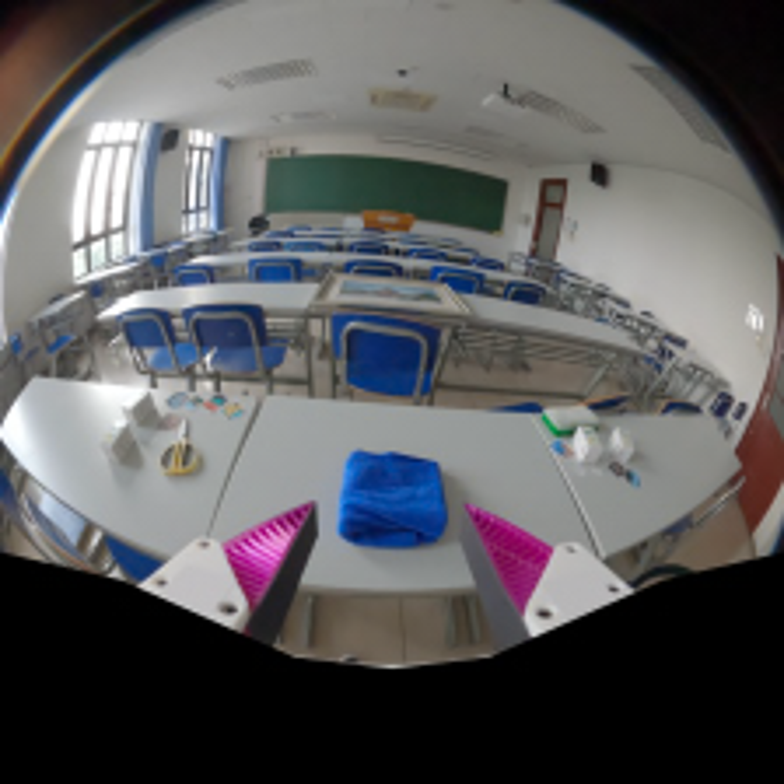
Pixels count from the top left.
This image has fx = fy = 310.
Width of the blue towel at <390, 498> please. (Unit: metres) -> 0.140m
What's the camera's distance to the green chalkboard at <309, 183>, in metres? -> 5.479m
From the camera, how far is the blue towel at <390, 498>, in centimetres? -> 40.6cm
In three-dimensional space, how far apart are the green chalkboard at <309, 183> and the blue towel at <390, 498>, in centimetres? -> 718.8cm
